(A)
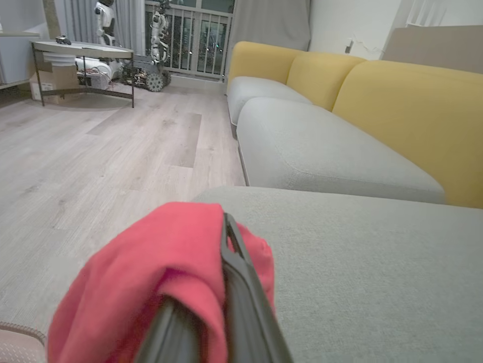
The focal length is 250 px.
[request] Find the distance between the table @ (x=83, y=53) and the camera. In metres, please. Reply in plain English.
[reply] The camera is 1.81 m from the table @ (x=83, y=53).
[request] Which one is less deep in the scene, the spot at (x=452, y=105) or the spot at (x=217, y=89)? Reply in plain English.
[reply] The spot at (x=452, y=105), it seems.
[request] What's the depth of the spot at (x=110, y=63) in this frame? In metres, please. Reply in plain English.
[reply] Roughly 3.10 m from the viewpoint.
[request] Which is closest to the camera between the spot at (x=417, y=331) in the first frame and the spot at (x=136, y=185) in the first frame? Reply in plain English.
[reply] The spot at (x=417, y=331) in the first frame, by the look of it.
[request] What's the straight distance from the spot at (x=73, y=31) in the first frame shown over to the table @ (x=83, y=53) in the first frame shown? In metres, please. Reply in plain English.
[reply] Close to 1.64 m.
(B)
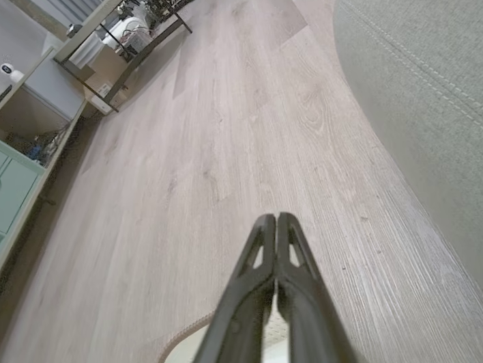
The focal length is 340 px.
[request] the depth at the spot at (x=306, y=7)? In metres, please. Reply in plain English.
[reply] Looks like 1.36 m.
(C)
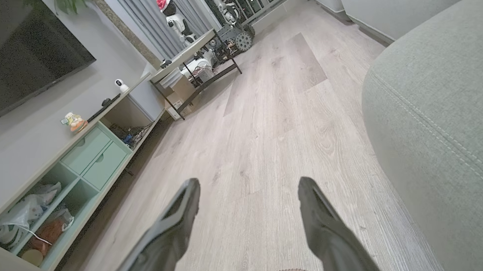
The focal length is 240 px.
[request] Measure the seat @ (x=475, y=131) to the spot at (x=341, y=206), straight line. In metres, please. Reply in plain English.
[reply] Looks like 0.50 m.
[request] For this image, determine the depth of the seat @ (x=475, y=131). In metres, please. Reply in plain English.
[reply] 0.23 m from the camera.
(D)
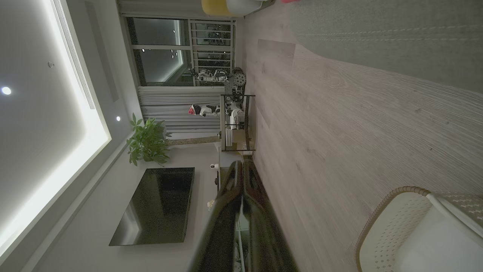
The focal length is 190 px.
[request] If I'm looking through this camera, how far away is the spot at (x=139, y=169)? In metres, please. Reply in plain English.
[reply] Around 3.19 m.
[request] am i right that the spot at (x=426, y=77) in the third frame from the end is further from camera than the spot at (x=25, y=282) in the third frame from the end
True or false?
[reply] false
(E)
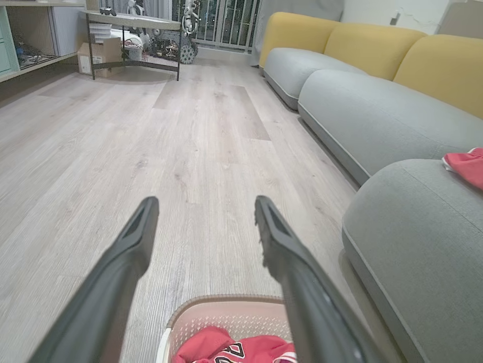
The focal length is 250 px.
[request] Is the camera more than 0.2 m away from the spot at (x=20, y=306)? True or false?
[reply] true
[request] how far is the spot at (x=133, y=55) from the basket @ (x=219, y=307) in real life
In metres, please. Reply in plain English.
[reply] About 2.83 m, straight-line.
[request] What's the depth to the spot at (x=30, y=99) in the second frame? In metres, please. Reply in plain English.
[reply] 2.16 m or so.
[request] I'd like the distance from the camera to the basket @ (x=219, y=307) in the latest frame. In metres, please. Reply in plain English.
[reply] Maybe 0.46 m.
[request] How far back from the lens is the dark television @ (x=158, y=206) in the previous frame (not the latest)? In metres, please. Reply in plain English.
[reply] Approximately 2.49 m.
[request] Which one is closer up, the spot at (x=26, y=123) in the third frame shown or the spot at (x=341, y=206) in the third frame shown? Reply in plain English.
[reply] The spot at (x=341, y=206) in the third frame shown, by the look of it.
